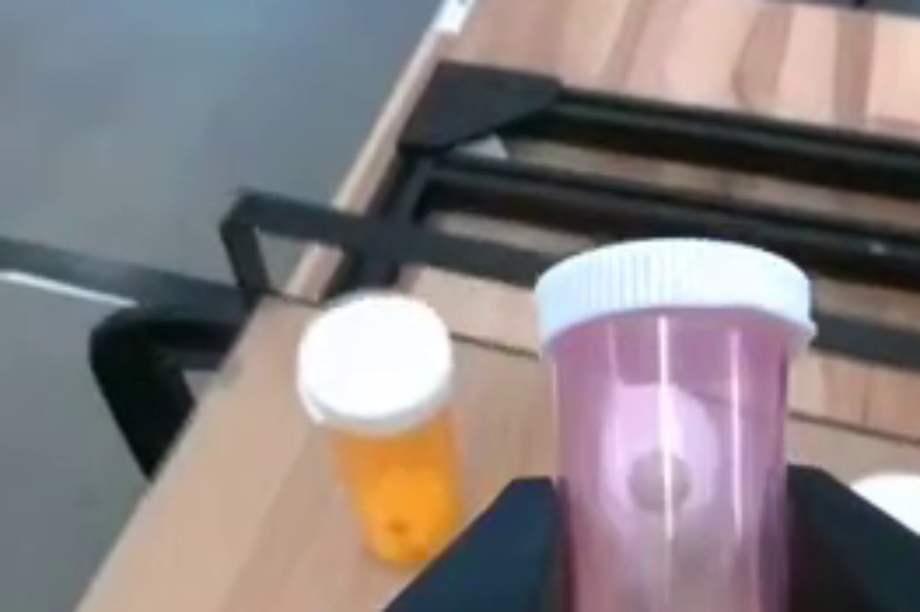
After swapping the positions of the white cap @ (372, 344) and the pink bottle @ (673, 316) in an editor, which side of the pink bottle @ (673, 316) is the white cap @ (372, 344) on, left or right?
right
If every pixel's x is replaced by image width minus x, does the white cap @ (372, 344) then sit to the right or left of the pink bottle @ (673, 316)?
right
